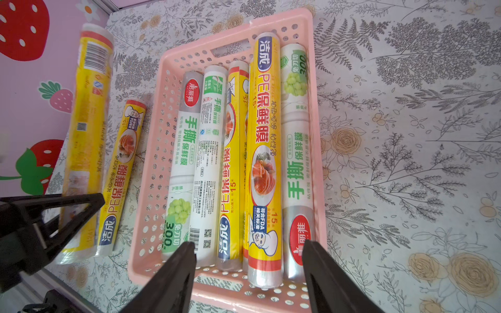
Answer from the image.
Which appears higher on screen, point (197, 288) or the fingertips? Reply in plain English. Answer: In the camera image, the fingertips appear higher than point (197, 288).
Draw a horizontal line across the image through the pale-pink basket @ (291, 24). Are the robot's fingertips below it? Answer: Yes.
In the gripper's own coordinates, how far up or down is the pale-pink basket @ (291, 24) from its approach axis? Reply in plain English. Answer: The TCP, moving up or down in the gripper frame to center on the pale-pink basket @ (291, 24), needs to go 12.9cm up.
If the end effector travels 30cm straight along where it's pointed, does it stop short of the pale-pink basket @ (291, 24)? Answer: No
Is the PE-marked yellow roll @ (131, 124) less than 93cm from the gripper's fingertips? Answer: Yes
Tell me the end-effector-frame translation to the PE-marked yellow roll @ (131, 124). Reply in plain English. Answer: In the end effector's own frame, reaching the PE-marked yellow roll @ (131, 124) takes a move of 25.7cm left, 3.0cm down and 30.6cm forward.
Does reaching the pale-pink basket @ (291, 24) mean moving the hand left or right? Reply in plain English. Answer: To grasp the pale-pink basket @ (291, 24), the jaws have to slide right.
